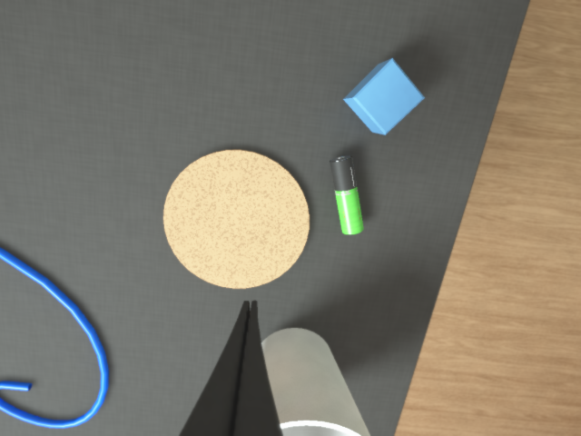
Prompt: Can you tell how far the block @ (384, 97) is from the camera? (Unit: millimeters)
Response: 186 millimeters

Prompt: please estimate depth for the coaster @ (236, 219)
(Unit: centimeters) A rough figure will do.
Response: 23 centimeters

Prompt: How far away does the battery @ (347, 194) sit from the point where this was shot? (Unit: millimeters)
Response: 216 millimeters

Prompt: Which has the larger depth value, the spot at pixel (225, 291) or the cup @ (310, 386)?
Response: The spot at pixel (225, 291)

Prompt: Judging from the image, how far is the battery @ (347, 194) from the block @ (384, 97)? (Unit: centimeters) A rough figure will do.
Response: 6 centimeters

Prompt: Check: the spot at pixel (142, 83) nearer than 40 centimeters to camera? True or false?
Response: True

